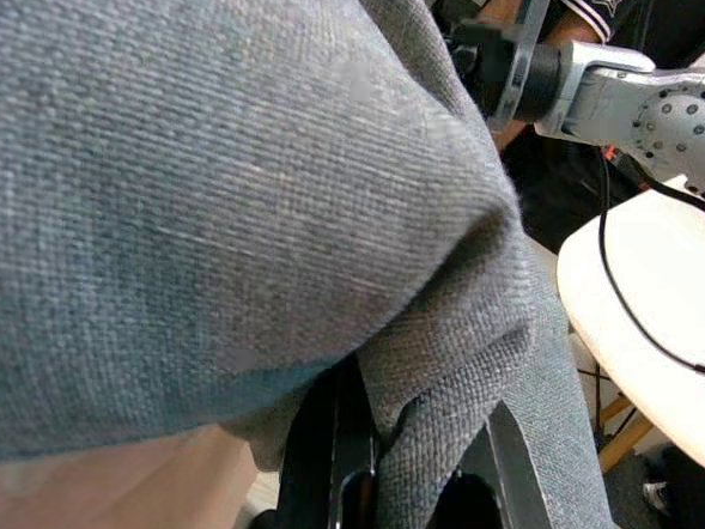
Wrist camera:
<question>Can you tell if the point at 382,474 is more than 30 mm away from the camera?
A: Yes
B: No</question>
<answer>A</answer>
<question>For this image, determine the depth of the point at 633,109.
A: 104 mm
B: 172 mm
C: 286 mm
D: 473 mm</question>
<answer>C</answer>
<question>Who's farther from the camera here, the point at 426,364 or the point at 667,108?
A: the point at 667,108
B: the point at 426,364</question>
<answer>A</answer>
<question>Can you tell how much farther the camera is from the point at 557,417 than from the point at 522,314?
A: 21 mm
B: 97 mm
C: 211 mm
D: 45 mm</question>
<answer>D</answer>
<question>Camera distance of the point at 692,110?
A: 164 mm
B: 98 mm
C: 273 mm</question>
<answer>C</answer>
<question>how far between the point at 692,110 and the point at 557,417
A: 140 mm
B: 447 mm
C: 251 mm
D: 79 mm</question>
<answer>C</answer>
